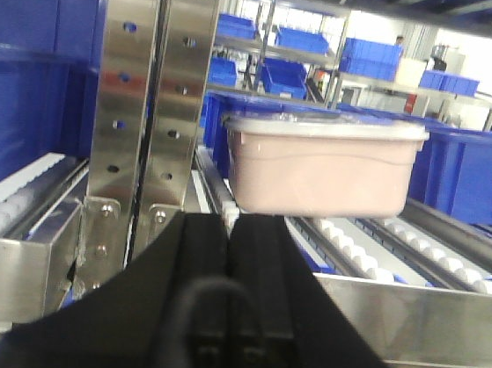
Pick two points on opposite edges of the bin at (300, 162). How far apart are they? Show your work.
Actual size ≈ 27.2 cm
Endpoints: (229, 161), (413, 164)
Size in the image = √((413 − 229)² + (164 − 161)²) = 184 px
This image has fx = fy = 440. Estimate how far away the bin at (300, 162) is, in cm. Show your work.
Distance = focal length × actual size / size in the image = 440 × 27.2 / 184 = 65.0 cm
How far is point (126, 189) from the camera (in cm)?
46.1
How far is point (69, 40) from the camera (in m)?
0.78
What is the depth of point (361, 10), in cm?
114.9
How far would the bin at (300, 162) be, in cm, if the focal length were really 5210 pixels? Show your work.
Distance = focal length × actual size / size in the image = 5210 × 27.2 / 184 = 770.2 cm
